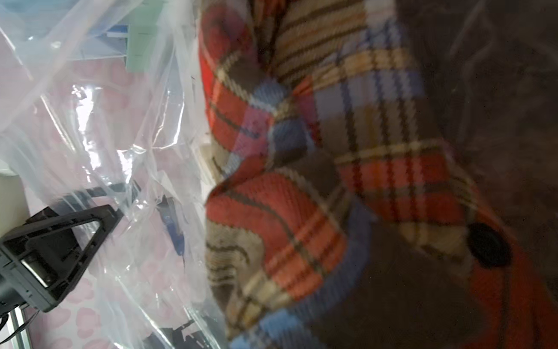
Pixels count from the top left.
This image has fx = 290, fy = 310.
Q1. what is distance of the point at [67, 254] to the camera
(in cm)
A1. Measured from the camera, the point at [67, 254] is 21.7 centimetres away.

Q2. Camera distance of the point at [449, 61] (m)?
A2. Measured from the camera, the point at [449, 61] is 0.135 metres away.

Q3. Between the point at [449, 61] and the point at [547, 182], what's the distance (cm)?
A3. The real-world distance between the point at [449, 61] and the point at [547, 182] is approximately 5.8 centimetres.

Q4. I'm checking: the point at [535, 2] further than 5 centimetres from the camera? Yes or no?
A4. Yes.

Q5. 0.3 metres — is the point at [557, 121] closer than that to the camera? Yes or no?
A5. Yes.

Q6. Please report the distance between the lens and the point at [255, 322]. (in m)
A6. The camera sees the point at [255, 322] at a depth of 0.066 metres.

